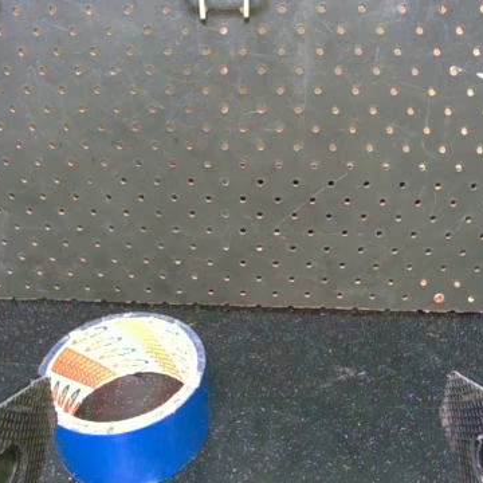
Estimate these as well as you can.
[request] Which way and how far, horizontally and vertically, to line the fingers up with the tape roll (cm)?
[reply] left: 5.7 centimeters, down: 11.3 centimeters
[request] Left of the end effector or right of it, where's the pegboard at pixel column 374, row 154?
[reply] right
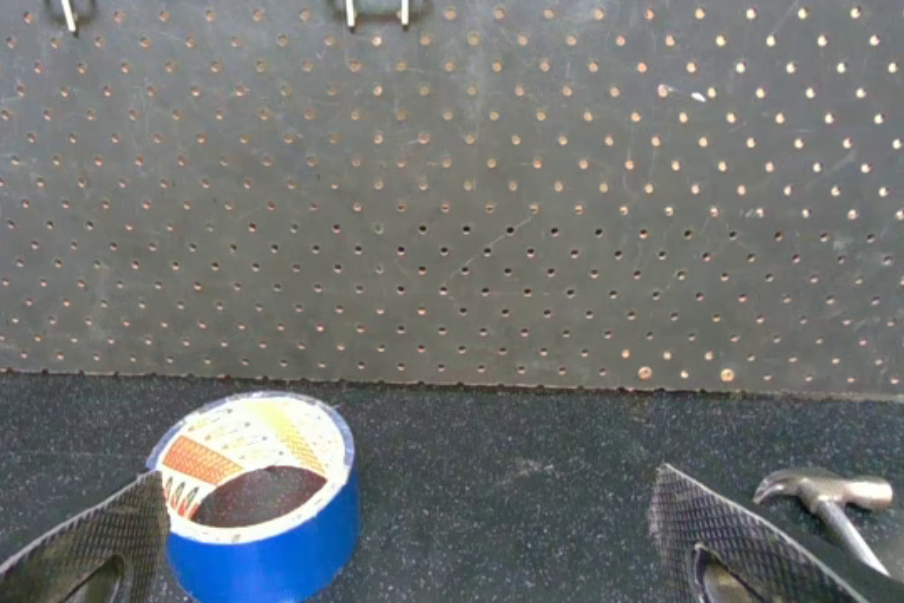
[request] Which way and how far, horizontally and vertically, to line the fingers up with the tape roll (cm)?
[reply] left: 5.8 centimeters, down: 10.5 centimeters
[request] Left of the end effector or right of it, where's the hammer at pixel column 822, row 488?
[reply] right
